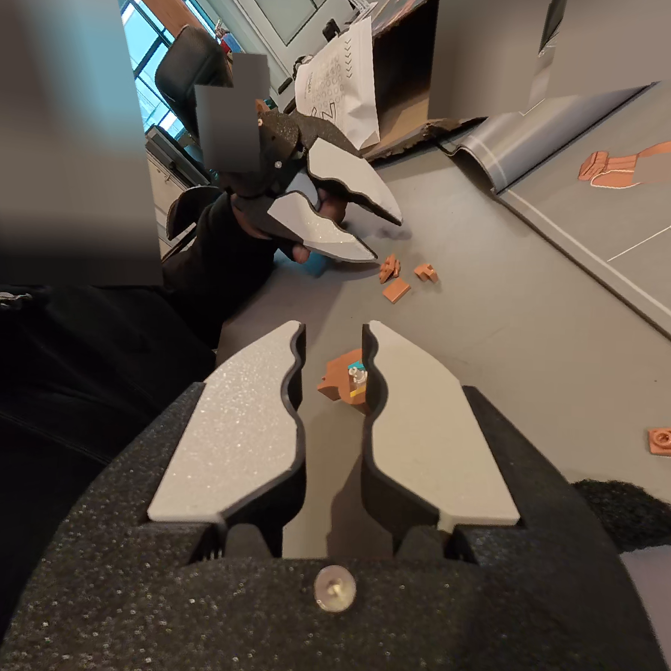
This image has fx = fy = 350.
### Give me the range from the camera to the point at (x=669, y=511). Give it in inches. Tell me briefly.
Estimated at 3.6 inches.

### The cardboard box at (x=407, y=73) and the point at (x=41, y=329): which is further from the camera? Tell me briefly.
The cardboard box at (x=407, y=73).

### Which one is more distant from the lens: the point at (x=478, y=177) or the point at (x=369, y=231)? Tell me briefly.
The point at (x=369, y=231) is farther.

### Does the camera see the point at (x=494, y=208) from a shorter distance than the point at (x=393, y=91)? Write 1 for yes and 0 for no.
1

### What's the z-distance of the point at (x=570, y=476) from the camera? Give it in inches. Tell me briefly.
Around 4.7 inches.

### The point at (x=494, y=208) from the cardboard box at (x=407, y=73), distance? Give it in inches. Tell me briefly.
15.1 inches or so.

